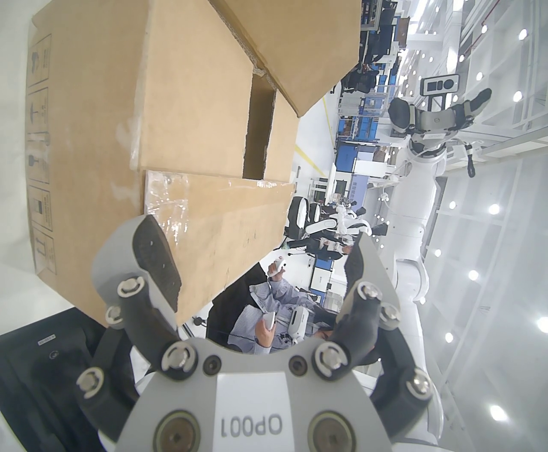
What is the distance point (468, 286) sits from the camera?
192.17 inches

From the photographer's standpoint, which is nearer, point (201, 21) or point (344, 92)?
point (201, 21)

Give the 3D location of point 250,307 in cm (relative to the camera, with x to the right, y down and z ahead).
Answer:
(-4.8, 40.4, 97.9)

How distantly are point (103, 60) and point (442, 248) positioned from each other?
7.868m

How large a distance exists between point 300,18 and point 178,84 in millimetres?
149

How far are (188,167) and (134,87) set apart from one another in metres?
0.051

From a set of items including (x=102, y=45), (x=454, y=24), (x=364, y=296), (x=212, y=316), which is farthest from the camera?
(x=454, y=24)

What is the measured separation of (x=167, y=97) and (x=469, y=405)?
795.4 centimetres

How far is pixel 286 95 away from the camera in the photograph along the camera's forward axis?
0.274m

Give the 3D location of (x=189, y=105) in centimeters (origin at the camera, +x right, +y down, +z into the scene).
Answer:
(-4.6, -7.5, 12.9)

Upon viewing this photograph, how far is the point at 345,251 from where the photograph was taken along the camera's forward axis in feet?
13.004

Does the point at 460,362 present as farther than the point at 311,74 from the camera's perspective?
Yes

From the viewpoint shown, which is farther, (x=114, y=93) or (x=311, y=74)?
(x=311, y=74)

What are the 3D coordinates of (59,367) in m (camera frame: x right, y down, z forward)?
(-0.529, 0.379, 0.487)

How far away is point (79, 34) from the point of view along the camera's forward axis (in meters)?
0.107

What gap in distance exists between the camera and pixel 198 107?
0.137 metres

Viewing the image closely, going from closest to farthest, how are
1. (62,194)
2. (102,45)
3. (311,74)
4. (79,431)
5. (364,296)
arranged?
(364,296) → (102,45) → (62,194) → (311,74) → (79,431)

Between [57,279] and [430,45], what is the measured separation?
8.608 metres

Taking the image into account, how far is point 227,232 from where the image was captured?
191 millimetres

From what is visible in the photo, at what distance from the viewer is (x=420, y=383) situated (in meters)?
0.060

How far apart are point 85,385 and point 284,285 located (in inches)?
45.24

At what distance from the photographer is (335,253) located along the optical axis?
3.946 metres

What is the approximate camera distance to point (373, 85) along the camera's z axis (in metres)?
5.270
